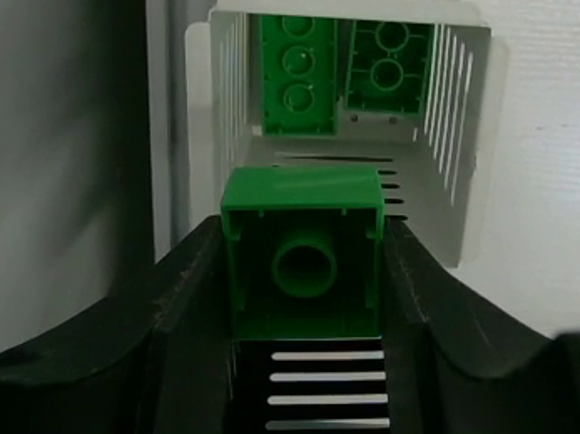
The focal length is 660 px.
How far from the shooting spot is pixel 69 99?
374mm

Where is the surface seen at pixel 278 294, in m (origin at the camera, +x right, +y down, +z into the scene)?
(-0.002, 0.016, 0.139)

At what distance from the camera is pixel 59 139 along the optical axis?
14.49 inches

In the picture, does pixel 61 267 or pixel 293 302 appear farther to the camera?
pixel 61 267

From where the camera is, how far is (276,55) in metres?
0.263

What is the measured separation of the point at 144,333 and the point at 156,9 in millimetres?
253

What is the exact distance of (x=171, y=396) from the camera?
9.0cm

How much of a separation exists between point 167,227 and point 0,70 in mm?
115

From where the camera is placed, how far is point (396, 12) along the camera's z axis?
0.533 ft

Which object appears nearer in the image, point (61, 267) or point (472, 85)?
point (472, 85)

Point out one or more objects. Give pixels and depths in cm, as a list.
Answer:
- white bin [462,107]: 19.6 cm

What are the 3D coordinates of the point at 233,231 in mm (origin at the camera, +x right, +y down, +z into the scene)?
(-11, 3, 133)

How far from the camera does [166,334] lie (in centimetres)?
8.7

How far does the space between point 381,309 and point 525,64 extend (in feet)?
0.587

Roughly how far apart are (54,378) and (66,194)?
34.4cm

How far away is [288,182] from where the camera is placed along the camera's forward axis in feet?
0.440

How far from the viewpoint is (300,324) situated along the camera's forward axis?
0.140 metres

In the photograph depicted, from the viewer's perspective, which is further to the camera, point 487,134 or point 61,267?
point 61,267
